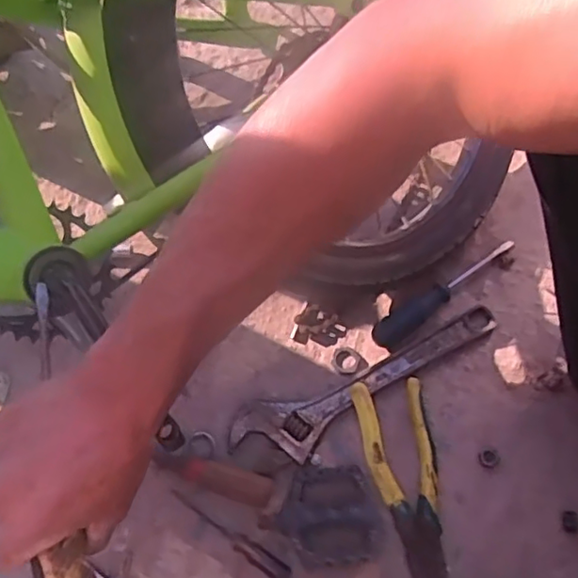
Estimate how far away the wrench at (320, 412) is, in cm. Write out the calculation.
Opposite edges: (228, 446), (494, 329)
Physical size across the view: about 28.3 cm
Size in the image = sqrt((494 - 228)^2 + (446 - 329)^2) = 291 px
Focal length: about 600 px
Depth = focal length * physical size / size in the image = 600 * 28.3 / 291 = 58.4 cm
